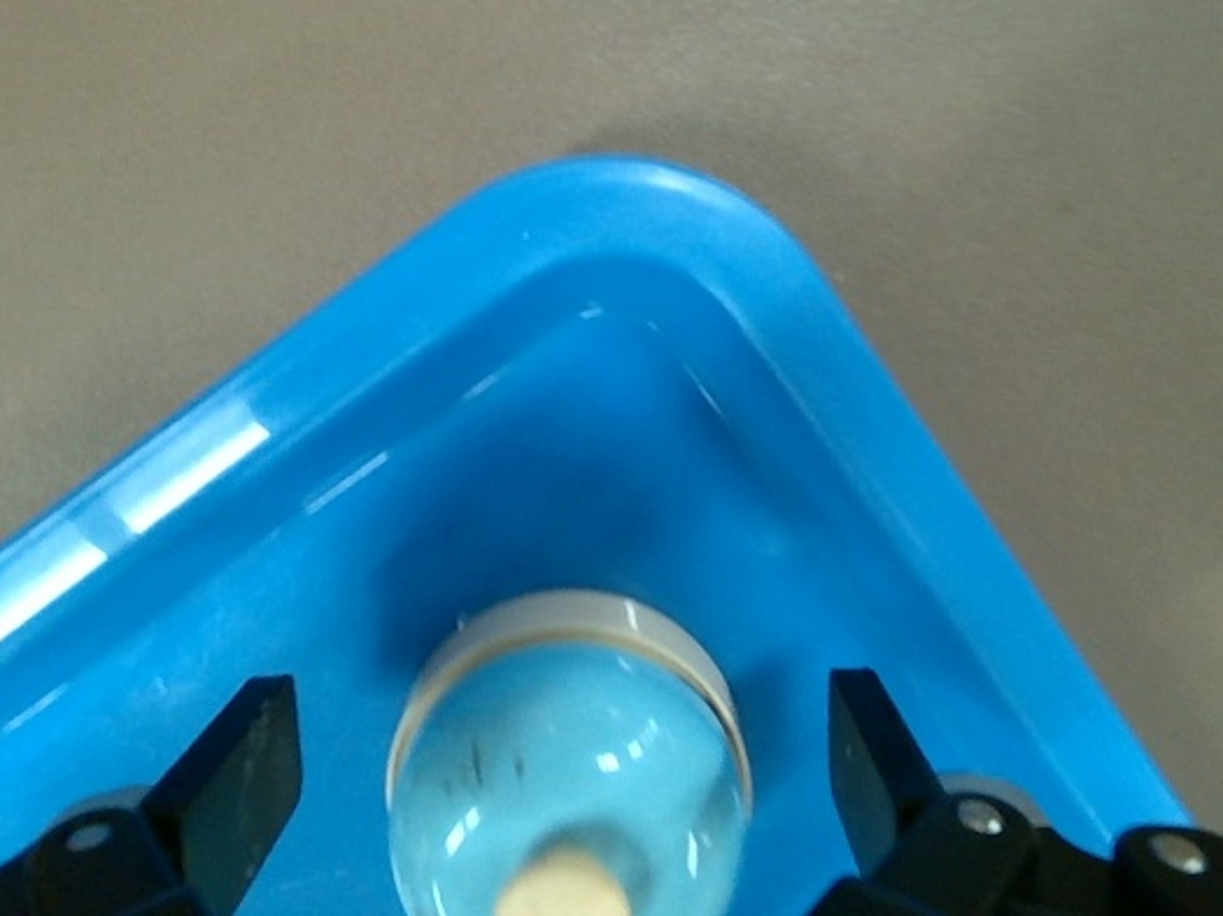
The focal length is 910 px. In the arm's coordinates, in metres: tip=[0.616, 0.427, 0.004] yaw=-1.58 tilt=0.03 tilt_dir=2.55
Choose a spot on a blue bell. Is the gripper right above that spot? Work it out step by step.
Blue bell: pixel (569, 777)
Spot straight below the gripper: (563, 688)
Gap right in the picture ≈ 0.003 m
Gap up in the picture ≈ 0.003 m
Picture right, in the arm's axes = (cos(yaw), sin(yaw)) = (cos(-1.58), sin(-1.58)) = (-0.009, -1.000)
Picture up, in the arm's axes = (-sin(yaw), cos(yaw)) = (1.000, -0.009)
Move = gap right × picture right + gap up × picture up = 0.003 × (-0.009, -1.000) + 0.003 × (1.000, -0.009) = (0.003, -0.003) m
Target = tip + move = (0.616, 0.427) + (0.003, -0.003) = (0.619, 0.424) m
Distance to move = √(0.003² + (-0.003)²) = 0.004 m
Lined up (within 0.02 m)? 0.004 < 0.02, so yes
